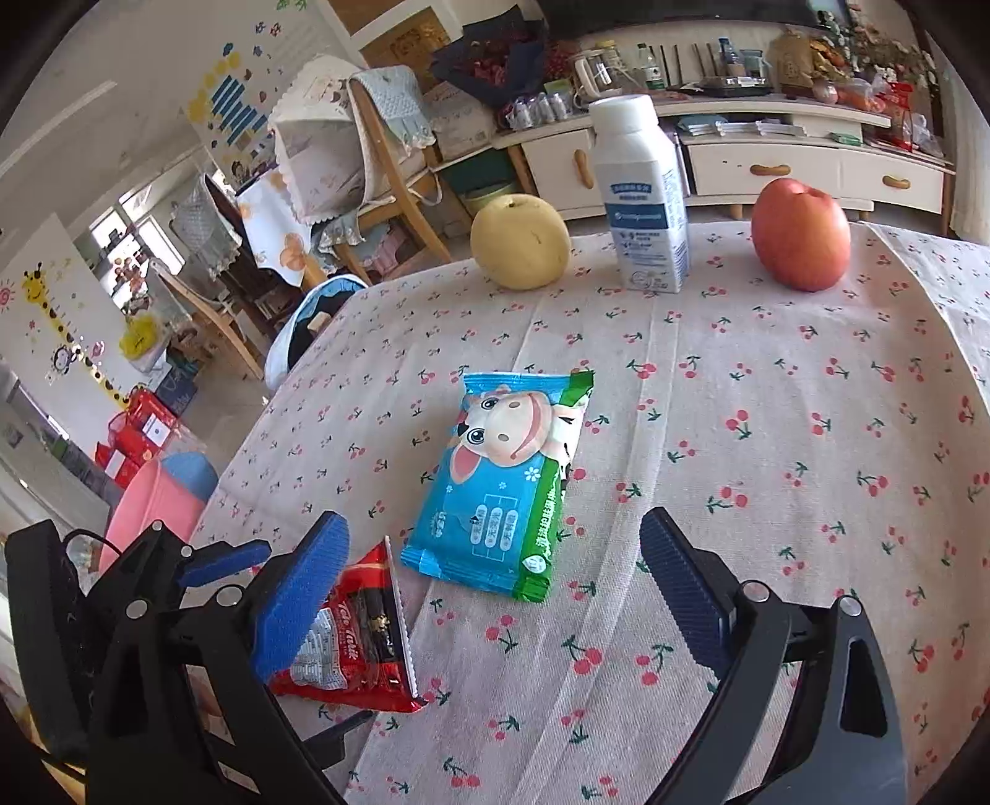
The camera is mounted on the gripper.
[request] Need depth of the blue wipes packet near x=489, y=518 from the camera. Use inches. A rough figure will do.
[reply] 6 in
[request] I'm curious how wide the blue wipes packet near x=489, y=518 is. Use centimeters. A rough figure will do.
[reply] 6 cm
